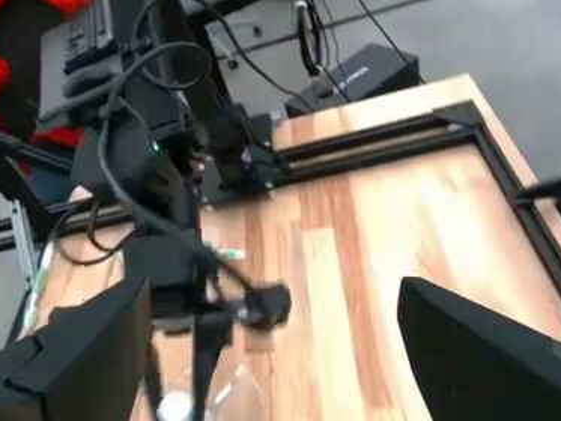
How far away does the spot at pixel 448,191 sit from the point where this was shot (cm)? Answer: I'd estimate 70.2cm.
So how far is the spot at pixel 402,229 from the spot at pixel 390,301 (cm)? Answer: 11.7cm or so.
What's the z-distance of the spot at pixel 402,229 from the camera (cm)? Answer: The spot at pixel 402,229 sits about 67.8cm away.
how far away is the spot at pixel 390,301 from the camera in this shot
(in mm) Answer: Roughly 604mm from the viewpoint.
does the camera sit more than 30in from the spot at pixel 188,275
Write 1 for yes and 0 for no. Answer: 0
